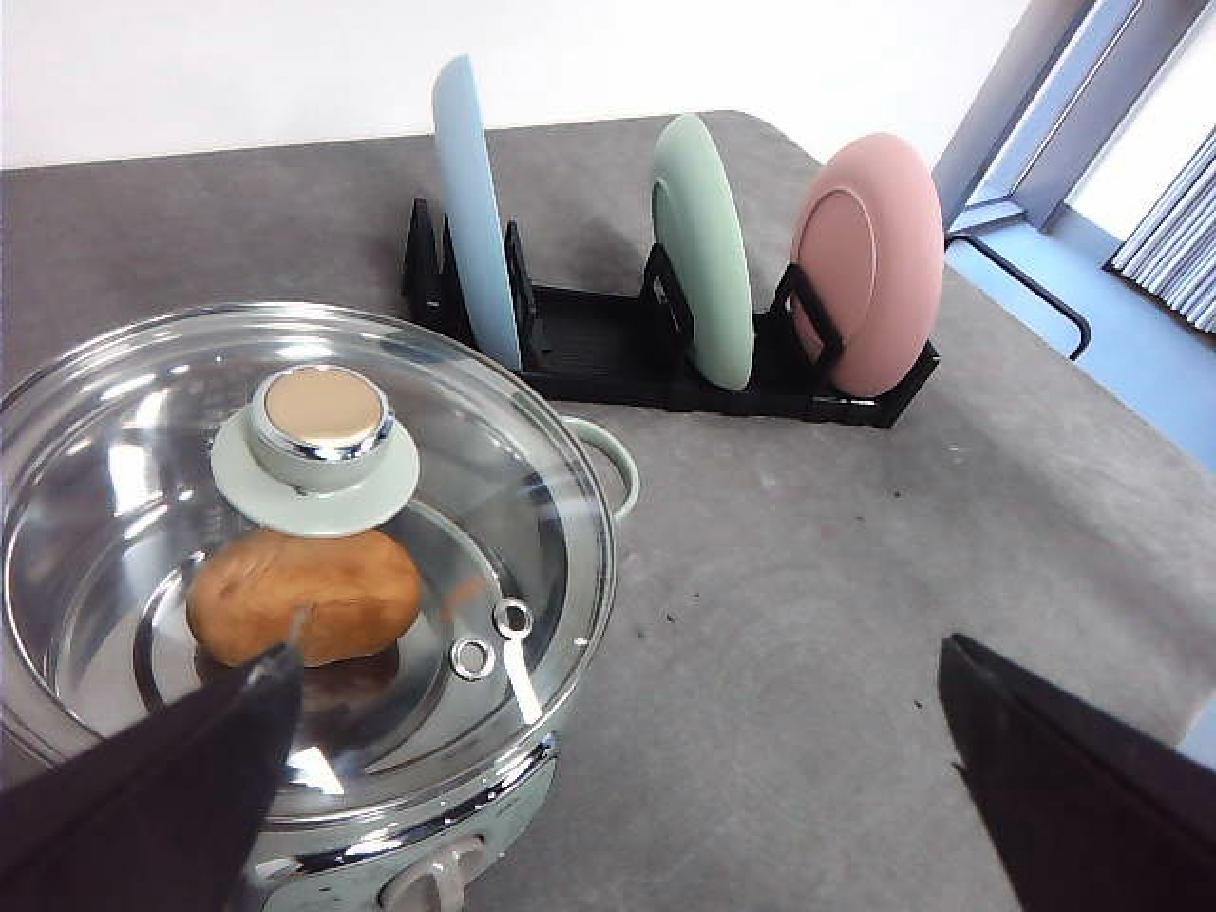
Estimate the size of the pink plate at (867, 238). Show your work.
Actual size ≈ 17.7 cm
Edges: (839, 152), (911, 366)
Apparent size = sqrt((911 - 839)^2 + (366 - 152)^2) = 226 px
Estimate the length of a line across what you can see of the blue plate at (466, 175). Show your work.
Actual size ≈ 3.0 cm
Edges: (448, 219), (497, 211)
Apparent size = sqrt((497 - 448)^2 + (219 - 211)^2) = 50 px
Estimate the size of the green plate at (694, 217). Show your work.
Actual size ≈ 19.3 cm
Edges: (670, 124), (736, 387)
Apparent size = sqrt((736 - 670)^2 + (387 - 124)^2) = 271 px
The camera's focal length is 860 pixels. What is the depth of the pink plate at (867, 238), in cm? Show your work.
Depth = focal length * actual size / apparent size = 860 * 17.7 / 226 = 67.4 cm
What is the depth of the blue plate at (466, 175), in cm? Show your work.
Depth = focal length * actual size / apparent size = 860 * 3.0 / 50 = 51.6 cm
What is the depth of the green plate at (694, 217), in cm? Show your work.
Depth = focal length * actual size / apparent size = 860 * 19.3 / 271 = 61.2 cm
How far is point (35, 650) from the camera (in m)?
0.309
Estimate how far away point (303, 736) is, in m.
0.386
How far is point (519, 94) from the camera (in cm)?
89.6
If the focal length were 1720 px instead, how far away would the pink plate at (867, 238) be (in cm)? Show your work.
Depth = focal length * actual size / apparent size = 1720 * 17.7 / 226 = 134.7 cm
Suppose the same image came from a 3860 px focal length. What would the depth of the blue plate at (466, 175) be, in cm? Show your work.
Depth = focal length * actual size / apparent size = 3860 * 3.0 / 50 = 231.6 cm
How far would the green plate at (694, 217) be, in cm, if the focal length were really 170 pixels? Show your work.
Depth = focal length * actual size / apparent size = 170 * 19.3 / 271 = 12.1 cm
